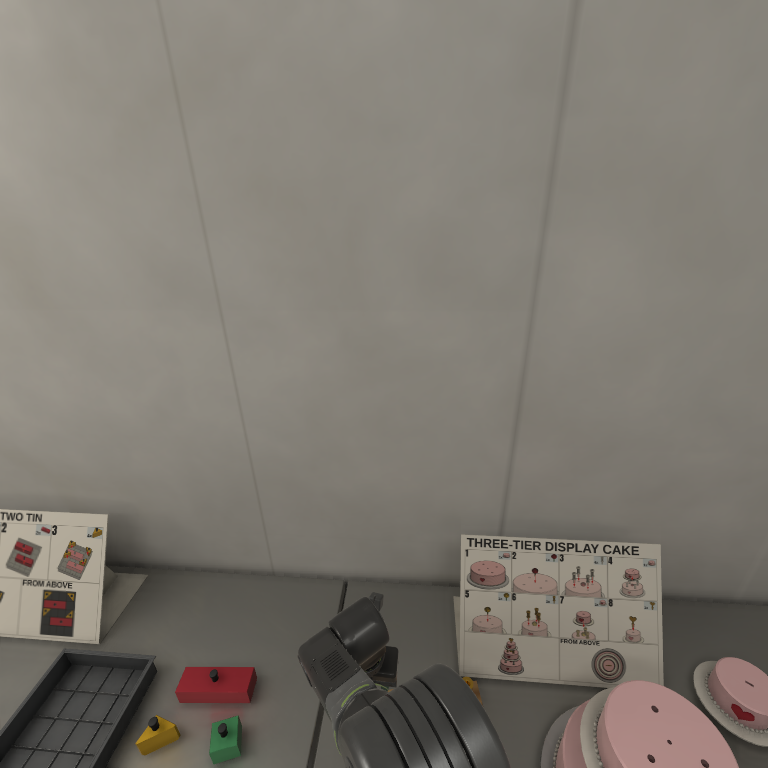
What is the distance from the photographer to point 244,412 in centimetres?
90.2

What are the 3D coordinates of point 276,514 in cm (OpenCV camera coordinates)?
(-27.3, 33.1, 103.0)

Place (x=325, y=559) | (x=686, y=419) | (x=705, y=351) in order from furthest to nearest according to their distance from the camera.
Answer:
(x=325, y=559)
(x=686, y=419)
(x=705, y=351)

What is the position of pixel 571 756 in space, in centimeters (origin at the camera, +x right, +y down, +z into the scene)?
(31.7, 62.9, 68.5)

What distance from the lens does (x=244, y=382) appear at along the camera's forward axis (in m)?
0.868

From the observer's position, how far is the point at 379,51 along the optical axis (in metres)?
0.601

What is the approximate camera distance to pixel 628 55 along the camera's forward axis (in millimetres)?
579

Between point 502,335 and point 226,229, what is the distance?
1.788 ft

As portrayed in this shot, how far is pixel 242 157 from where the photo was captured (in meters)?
0.678

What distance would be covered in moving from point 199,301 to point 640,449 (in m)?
0.955

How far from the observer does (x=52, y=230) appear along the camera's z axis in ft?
2.492

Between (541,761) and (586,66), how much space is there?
1.162 metres

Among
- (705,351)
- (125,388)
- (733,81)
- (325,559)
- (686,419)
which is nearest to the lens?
(733,81)

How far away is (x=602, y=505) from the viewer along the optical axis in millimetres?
930

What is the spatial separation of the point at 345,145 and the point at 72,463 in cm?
99.0

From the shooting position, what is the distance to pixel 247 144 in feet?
2.195

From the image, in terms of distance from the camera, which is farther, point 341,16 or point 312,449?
point 312,449

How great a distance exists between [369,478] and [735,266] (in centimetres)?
80.3

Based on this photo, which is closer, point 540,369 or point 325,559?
point 540,369

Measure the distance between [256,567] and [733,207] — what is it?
4.259 ft

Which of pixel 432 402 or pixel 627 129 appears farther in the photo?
pixel 432 402

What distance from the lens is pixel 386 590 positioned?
3.531 ft

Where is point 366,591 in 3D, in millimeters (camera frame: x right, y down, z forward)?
(-46, 550, 1075)
